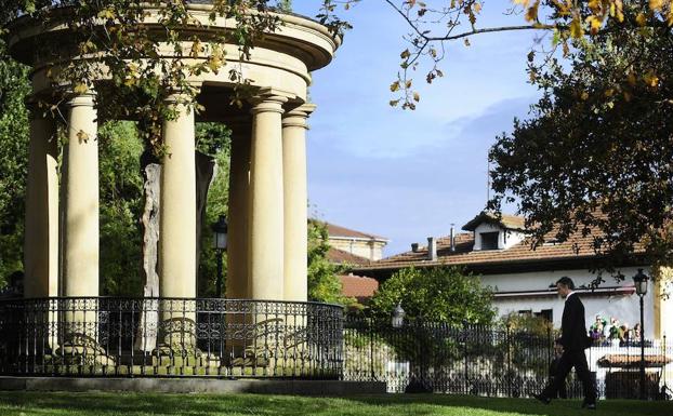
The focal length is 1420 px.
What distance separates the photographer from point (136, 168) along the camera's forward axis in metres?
46.8

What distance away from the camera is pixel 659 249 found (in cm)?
3481

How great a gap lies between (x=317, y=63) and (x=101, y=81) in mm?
5495

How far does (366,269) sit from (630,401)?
48469mm

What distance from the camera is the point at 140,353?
24750 millimetres

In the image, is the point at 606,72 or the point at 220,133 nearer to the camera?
the point at 606,72

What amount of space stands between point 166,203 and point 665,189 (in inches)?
431

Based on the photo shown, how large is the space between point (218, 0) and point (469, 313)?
3773 cm

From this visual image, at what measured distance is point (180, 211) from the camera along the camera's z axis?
25281 mm

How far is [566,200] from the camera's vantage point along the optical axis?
3111 cm

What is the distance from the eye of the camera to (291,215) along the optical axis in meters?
27.7

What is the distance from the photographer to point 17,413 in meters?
16.8

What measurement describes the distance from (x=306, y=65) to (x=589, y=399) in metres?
9.43

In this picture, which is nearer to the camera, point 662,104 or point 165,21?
point 165,21

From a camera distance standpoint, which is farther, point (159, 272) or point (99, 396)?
point (159, 272)

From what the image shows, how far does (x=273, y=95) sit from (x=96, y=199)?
3.75 metres

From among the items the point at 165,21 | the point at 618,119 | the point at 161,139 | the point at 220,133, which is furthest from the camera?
the point at 220,133

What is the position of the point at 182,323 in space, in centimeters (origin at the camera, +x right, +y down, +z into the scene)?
(-267, 200, 2448)

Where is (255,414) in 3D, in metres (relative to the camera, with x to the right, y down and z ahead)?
(-1.02, 2.61, 17.84)

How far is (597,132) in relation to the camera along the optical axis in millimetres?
28078

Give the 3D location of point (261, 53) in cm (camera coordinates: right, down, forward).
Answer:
(-138, -284, 2594)

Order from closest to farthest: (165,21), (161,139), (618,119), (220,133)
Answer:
(165,21) → (161,139) → (618,119) → (220,133)

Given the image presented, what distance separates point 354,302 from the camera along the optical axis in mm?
56812
